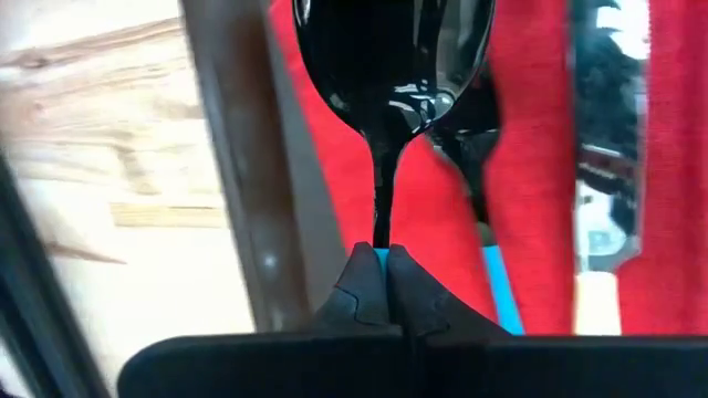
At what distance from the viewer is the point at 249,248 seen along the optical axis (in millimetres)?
156

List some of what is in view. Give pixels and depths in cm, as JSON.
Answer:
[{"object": "knife", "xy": [603, 166], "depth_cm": 10.3}, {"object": "spoon", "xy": [387, 66], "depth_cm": 8.1}, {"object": "thin stem", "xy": [382, 239], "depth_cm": 10.0}]

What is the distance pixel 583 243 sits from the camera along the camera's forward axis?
11.4 centimetres

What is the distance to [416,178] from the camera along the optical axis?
12.7 cm

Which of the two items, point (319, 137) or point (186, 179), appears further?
point (186, 179)

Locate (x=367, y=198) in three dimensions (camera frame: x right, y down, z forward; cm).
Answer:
(0.4, -0.2, 13.8)

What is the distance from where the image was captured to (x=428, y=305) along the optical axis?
0.225 ft

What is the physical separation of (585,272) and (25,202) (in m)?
0.323

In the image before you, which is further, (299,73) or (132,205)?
(132,205)

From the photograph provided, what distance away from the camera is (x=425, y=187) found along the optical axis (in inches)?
5.00

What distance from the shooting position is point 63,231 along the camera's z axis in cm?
23.7

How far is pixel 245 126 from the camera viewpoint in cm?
14.1

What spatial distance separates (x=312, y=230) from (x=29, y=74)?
17.6cm

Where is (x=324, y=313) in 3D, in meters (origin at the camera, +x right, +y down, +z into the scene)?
(-0.006, 0.020, 0.066)

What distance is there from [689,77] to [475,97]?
50mm

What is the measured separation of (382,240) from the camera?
0.329ft

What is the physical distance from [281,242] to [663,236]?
14.0 centimetres

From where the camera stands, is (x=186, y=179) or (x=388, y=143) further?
(x=186, y=179)
